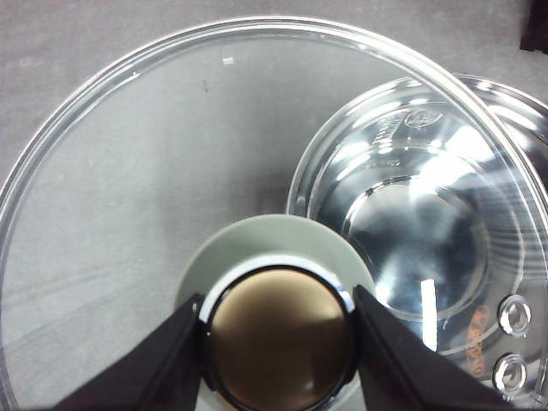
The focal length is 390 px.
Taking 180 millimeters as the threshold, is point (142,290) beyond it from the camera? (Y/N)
Y
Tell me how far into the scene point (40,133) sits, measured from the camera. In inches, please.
The range from the camera to point (40,133) is 6.0 inches.
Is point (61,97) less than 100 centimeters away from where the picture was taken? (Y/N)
Y
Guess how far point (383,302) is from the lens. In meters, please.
Measured from the camera, point (383,302) is 0.330 meters away.
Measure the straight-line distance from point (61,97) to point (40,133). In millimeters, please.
The real-world distance between point (61,97) and point (40,133) is approximately 370 millimeters.
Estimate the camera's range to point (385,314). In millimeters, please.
Measured from the camera, point (385,314) is 88 millimeters away.
